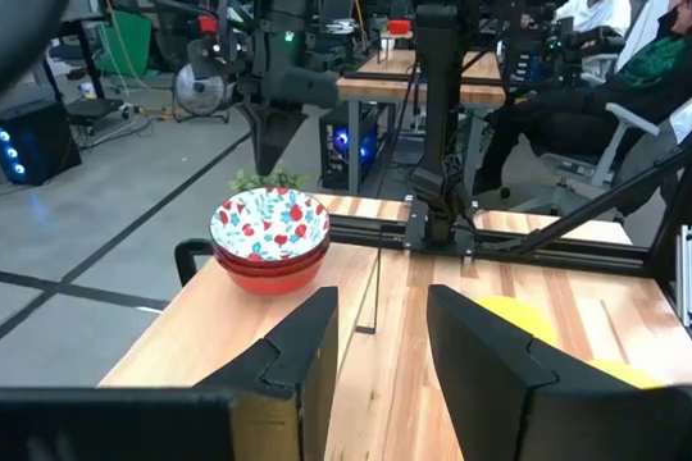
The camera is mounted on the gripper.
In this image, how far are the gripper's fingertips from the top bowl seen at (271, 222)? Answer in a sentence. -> The top bowl seen at (271, 222) is located 14.7 inches from the end effector's fingertips.
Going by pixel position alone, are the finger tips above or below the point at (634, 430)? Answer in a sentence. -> In the picture, the finger tips are above the point at (634, 430).
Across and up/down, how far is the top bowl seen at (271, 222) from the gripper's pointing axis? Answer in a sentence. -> The alignment correction needed for the top bowl seen at (271, 222) in the tool frame is 3.9 inches left and 3.6 inches down.
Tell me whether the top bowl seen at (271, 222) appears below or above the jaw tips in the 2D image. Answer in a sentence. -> In the 2D image, the top bowl seen at (271, 222) is above the jaw tips.
